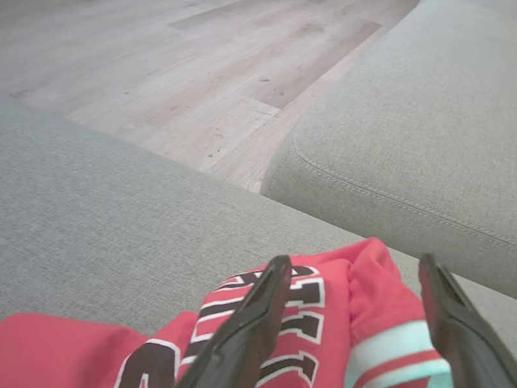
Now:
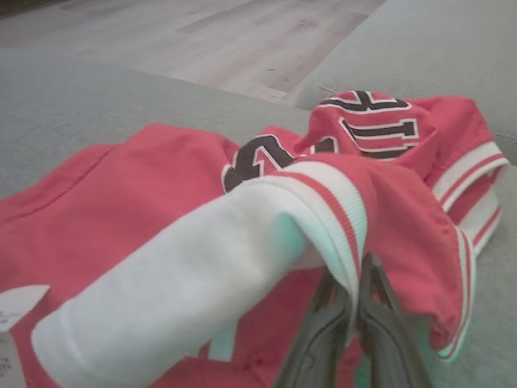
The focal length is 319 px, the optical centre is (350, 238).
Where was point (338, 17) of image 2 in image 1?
[345, 24]
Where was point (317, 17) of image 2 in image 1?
[323, 22]
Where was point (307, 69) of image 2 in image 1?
[305, 83]
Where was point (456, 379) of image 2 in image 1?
out of view
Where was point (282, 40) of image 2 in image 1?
[282, 46]
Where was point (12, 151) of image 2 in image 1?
out of view
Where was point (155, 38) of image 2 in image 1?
[145, 32]
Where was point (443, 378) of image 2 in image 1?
out of view
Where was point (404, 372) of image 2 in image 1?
on the gripper
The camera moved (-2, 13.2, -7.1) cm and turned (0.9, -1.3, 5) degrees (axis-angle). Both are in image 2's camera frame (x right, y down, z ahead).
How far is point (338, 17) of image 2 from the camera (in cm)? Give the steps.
Match in image 1: (345, 24)
Lens distortion: small
Corrected for the turn = (345, 24) rotated by (-0.9, 1.3, -5) degrees = (334, 32)
Parallax in y = 32 - 17 = 15 px
Pixels from centre = 32 - 238 = -206 px
Depth = (focal length * move down - pixels from centre * move ahead) / parallax = (319 * 13.2 - (-206) * (-7.1)) / 15 = (4210.8 - 1462.6) / 15 = 2748.2 / 15 = 183.2 cm
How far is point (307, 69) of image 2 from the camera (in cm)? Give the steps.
Match in image 1: (305, 83)
Lens distortion: small
Corrected for the turn = (305, 83) rotated by (-0.9, 1.3, -5) degrees = (300, 94)
Parallax in y = 94 - 69 = 25 px
Pixels from centre = 94 - 238 = -144 px
Depth = (focal length * move down - pixels from centre * move ahead) / parallax = (319 * 13.2 - (-144) * (-7.1)) / 25 = (4210.8 - 1022.4) / 25 = 3188.4 / 25 = 127.5 cm
